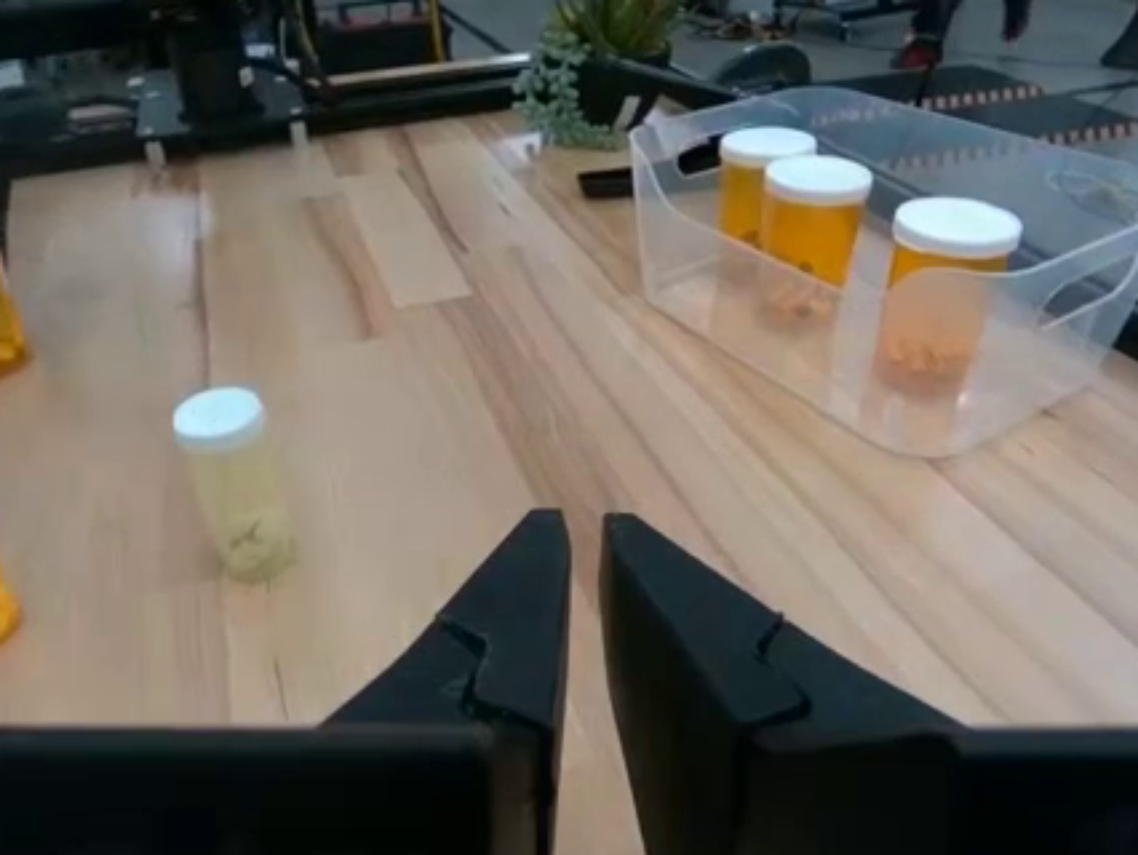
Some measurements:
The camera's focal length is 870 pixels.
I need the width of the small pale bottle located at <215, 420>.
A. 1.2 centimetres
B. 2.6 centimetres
B
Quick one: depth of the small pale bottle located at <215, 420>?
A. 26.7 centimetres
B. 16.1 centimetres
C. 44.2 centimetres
A
